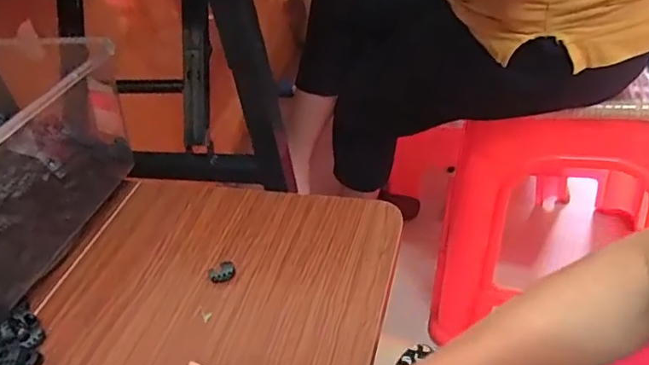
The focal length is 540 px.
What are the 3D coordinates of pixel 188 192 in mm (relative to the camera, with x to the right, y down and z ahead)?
(-137, 10, 546)

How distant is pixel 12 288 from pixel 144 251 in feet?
0.35

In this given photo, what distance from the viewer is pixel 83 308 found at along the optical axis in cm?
45.1

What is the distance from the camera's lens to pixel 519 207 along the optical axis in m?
1.18

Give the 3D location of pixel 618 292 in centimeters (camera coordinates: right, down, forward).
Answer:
(18.3, 6.9, 33.1)

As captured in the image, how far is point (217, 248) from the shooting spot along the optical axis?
0.48 meters

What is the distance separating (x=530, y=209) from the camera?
117.3cm

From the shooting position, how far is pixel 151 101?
647 mm

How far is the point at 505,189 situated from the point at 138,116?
49.7cm

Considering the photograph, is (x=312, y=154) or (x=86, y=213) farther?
(x=312, y=154)

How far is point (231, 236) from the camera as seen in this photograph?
0.49 m

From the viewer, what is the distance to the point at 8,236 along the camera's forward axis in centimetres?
42.3

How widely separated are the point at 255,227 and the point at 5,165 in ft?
0.72

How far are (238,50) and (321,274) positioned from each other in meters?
0.23

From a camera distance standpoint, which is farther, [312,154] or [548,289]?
[312,154]

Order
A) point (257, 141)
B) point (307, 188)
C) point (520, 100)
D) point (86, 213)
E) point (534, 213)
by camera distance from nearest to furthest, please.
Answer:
1. point (86, 213)
2. point (257, 141)
3. point (520, 100)
4. point (307, 188)
5. point (534, 213)

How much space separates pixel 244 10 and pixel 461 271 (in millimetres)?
540

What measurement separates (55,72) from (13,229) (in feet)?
0.86

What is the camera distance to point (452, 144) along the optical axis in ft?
3.84

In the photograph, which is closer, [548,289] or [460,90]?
[548,289]

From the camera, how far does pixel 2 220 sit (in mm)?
423

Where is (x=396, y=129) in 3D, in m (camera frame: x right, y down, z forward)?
(0.131, -0.096, 0.970)

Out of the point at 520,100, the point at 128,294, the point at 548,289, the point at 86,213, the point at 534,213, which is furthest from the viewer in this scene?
the point at 534,213
